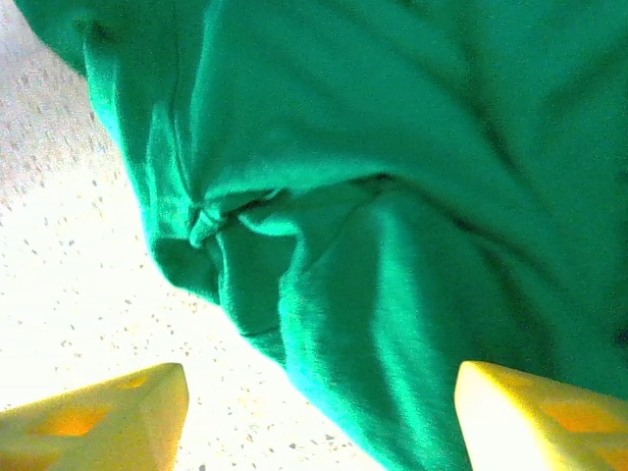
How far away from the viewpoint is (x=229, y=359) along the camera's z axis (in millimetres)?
178

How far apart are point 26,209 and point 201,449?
160mm

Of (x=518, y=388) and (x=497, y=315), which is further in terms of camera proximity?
(x=497, y=315)

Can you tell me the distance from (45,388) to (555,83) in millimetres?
272

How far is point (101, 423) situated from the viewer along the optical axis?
0.064m

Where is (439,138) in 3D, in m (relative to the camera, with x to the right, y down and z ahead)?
(0.041, -0.033, 0.126)

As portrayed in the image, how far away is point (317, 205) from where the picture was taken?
12.9cm

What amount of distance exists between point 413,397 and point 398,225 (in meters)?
0.050

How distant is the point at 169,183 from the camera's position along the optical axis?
13.9cm

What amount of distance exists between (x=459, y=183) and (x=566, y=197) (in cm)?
3.3

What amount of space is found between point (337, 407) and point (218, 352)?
0.081m

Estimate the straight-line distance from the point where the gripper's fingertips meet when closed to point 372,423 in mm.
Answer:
32

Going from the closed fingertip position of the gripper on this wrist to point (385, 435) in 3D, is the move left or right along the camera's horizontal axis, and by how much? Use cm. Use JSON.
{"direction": "right", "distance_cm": 1.9}

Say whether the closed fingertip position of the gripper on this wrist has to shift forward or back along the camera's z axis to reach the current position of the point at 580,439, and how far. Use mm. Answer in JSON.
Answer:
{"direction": "back", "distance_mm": 34}

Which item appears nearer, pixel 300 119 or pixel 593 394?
pixel 593 394

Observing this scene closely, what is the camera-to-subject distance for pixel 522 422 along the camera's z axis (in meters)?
0.065

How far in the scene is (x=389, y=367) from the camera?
112 millimetres

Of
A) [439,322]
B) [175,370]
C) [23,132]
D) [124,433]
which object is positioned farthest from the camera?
[23,132]

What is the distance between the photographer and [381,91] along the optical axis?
5.24 inches

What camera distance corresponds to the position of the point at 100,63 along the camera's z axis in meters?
0.156

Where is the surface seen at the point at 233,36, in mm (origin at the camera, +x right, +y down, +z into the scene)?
(-30, -73, 137)

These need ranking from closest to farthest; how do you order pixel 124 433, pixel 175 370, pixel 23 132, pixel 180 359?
pixel 124 433
pixel 175 370
pixel 180 359
pixel 23 132

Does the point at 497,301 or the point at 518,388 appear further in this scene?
the point at 497,301

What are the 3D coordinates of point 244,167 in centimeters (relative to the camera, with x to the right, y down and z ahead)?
(-2.4, -2.5, 13.2)

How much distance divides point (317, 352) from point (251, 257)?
0.171 ft

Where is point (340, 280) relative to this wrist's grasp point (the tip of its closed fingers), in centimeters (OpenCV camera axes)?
(0.6, -2.2, 2.6)

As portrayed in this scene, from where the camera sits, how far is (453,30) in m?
0.134
